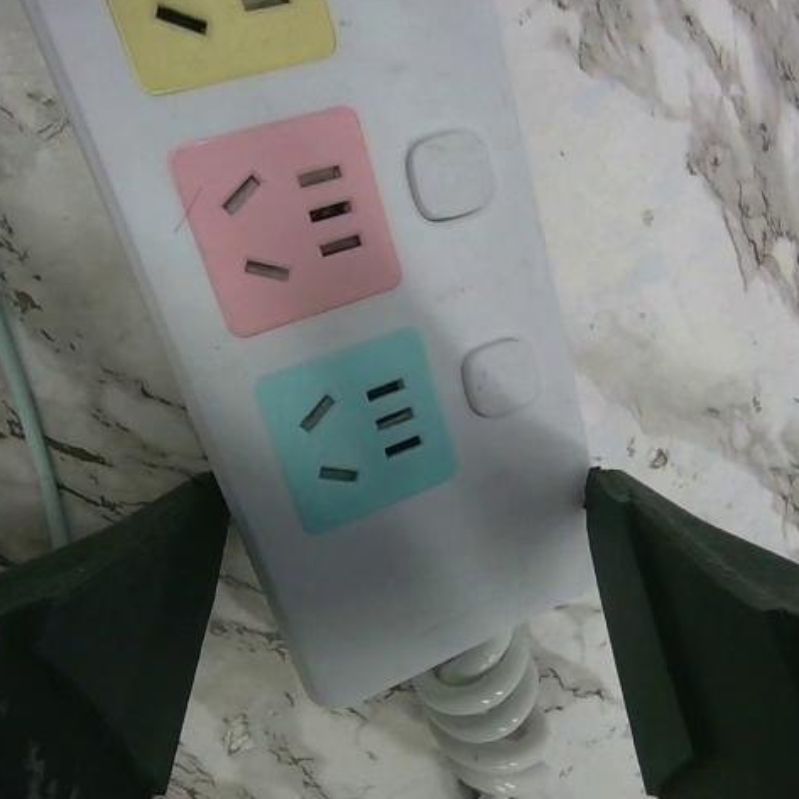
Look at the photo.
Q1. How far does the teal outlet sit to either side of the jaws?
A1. 1 cm left

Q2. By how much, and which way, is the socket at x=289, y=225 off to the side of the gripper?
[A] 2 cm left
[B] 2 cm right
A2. A

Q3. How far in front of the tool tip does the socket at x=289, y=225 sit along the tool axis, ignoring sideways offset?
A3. 2 cm

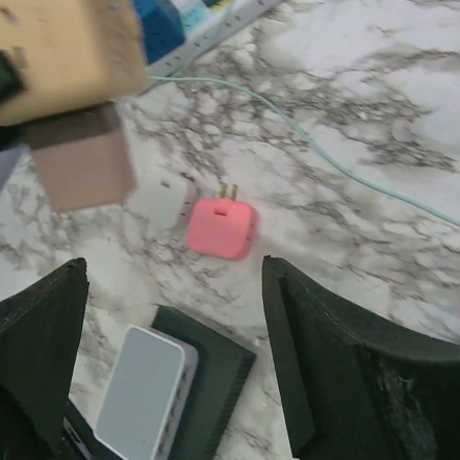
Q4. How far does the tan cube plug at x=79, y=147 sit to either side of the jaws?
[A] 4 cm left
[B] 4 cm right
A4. A

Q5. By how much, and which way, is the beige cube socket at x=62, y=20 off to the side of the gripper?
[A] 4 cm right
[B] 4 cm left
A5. B

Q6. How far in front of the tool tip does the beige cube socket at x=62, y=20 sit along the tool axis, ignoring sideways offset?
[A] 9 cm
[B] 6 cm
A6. B

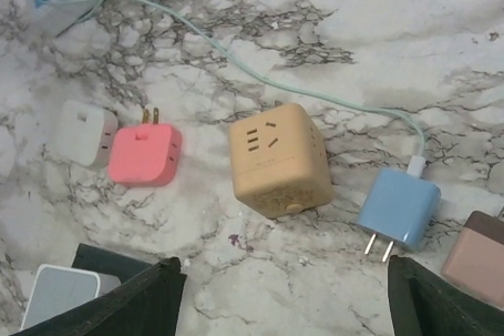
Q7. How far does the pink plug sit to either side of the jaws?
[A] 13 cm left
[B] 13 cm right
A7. A

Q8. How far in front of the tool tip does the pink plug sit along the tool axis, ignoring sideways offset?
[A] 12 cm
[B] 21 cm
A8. B

